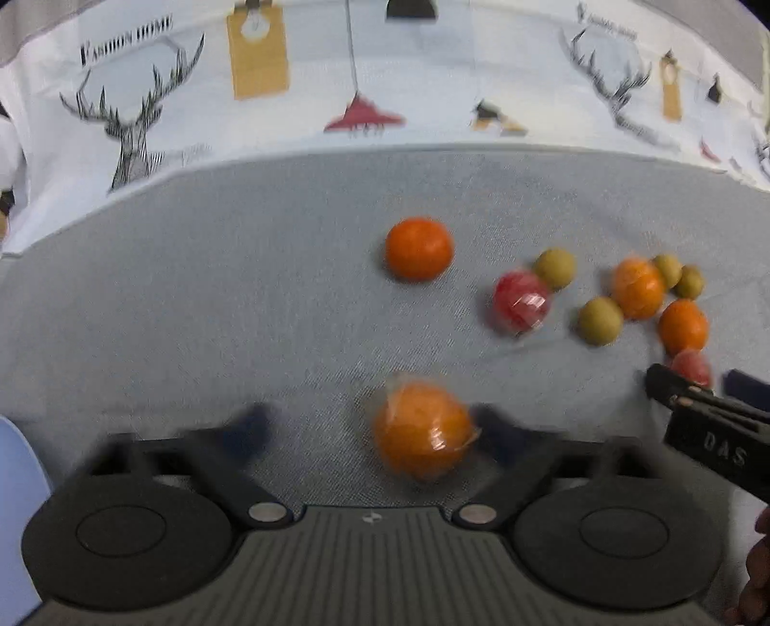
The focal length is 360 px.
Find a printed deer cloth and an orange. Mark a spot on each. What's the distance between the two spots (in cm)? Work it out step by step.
Printed deer cloth: pixel (116, 96), depth ≈ 26.3 cm
Orange: pixel (418, 246), depth ≈ 18.8 cm
Gap in the image plane ≈ 38.2 cm
Depth gap = 26.3 - 18.8 = 7.5 cm
Total distance = √(gap in the image plane² + depth gap²) = √(38.2² + 7.5²) = 38.9 cm
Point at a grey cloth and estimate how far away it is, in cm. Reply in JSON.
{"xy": [225, 288], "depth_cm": 19.9}
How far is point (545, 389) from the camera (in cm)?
16.0
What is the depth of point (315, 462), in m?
0.142
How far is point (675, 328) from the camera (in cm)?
16.2
